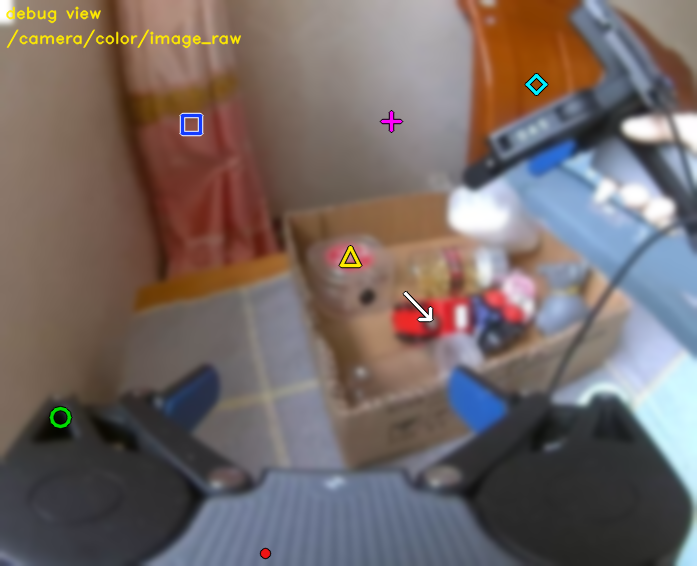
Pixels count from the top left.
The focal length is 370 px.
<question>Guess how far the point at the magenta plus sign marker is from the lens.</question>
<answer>105.0 centimetres</answer>
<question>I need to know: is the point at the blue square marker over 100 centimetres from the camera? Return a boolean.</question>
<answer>false</answer>
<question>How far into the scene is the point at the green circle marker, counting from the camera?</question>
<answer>6.9 centimetres</answer>
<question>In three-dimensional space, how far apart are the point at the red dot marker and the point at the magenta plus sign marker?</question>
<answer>115.0 centimetres</answer>
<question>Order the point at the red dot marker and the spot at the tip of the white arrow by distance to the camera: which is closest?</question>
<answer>the point at the red dot marker</answer>
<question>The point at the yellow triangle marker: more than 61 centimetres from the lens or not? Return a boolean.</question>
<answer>false</answer>
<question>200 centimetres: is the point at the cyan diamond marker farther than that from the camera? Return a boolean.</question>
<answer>false</answer>
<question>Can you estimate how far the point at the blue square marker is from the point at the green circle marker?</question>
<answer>64.7 centimetres</answer>
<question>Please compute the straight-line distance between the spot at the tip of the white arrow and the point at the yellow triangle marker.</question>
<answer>10.3 centimetres</answer>
